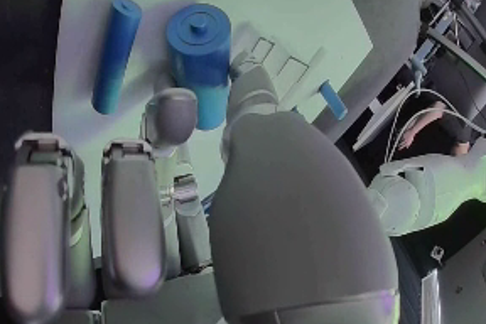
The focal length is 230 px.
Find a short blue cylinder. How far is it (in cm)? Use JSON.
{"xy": [198, 37], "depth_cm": 11.0}
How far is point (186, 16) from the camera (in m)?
0.11
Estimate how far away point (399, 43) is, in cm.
39.4
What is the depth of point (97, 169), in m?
0.17
